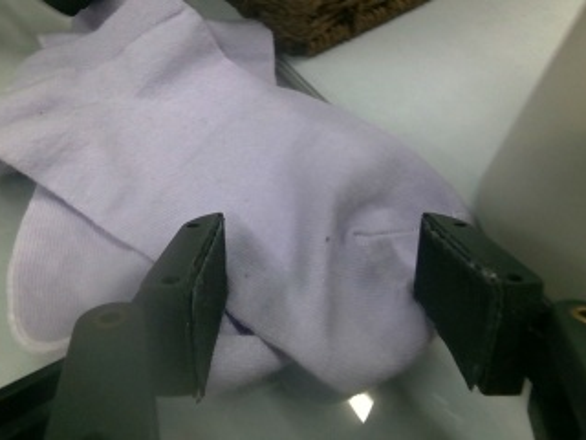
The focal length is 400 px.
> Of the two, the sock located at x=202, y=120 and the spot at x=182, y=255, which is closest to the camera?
The spot at x=182, y=255.
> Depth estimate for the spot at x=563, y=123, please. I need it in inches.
Roughly 3.4 in.
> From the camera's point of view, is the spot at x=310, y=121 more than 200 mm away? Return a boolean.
False
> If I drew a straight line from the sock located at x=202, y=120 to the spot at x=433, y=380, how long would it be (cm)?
Roughly 10.3 cm.
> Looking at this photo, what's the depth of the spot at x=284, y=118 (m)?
Roughly 0.125 m.
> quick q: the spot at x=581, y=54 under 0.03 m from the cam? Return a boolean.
False
